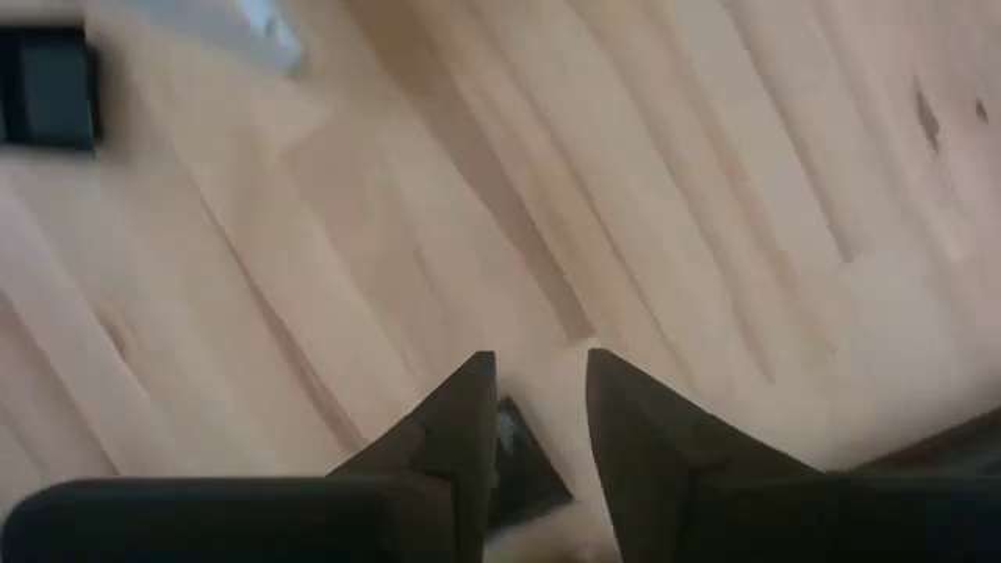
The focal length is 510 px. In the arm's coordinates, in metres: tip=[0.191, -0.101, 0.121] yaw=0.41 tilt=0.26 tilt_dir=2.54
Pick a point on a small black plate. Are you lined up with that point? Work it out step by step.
Small black plate: pixel (46, 91)
Where the gripper would land: (557, 285)
Gap right in the picture ≈ -0.244 m
Gap up in the picture ≈ 0.090 m
Picture right, in the arm's axes = (cos(yaw), sin(yaw)) = (cos(0.41), sin(0.41)) = (0.917, 0.399)
Picture up, in the arm's axes = (-sin(yaw), cos(yaw)) = (-0.399, 0.917)
Move = gap right × picture right + gap up × picture up = -0.244 × (0.917, 0.399) + 0.090 × (-0.399, 0.917) = (-0.260, -0.015) m
Goal = tip + move = (0.191, -0.101) + (-0.260, -0.015) = (-0.069, -0.116) m
Distance to move = √((-0.260)² + (-0.015)²) = 0.260 m
Lined up (within 0.02 m)? 0.260 ≥ 0.02, so no
